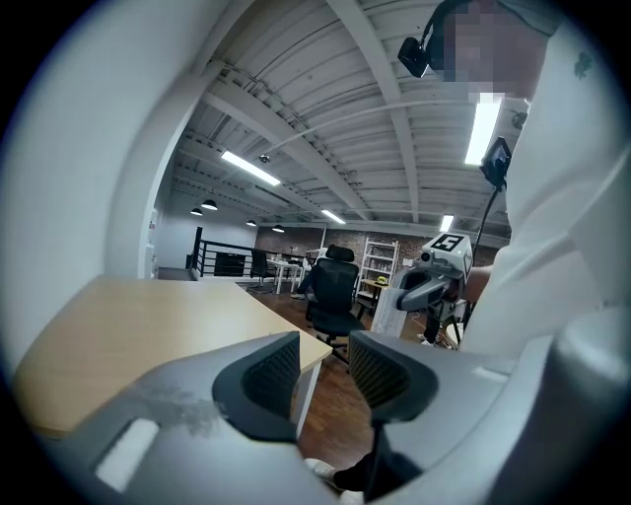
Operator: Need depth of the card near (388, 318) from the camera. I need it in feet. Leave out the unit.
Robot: 0.7
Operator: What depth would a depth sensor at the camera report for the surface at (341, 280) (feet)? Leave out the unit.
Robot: 5.3
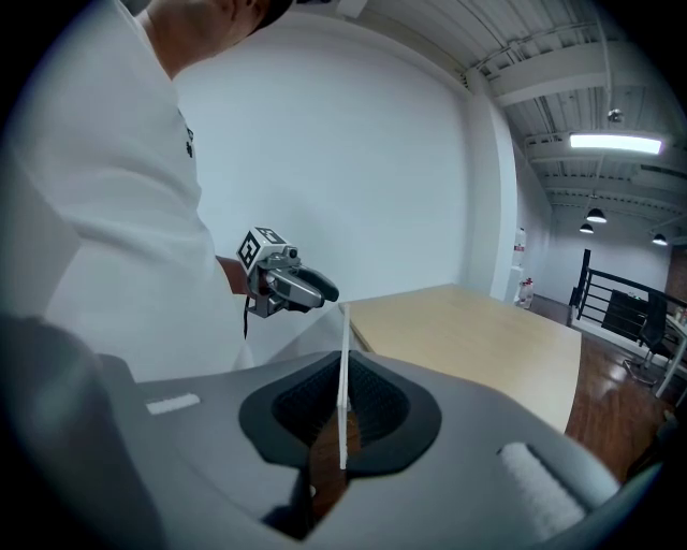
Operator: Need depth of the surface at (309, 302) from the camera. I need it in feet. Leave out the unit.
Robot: 0.7
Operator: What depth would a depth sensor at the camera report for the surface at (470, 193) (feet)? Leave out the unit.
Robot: 3.6
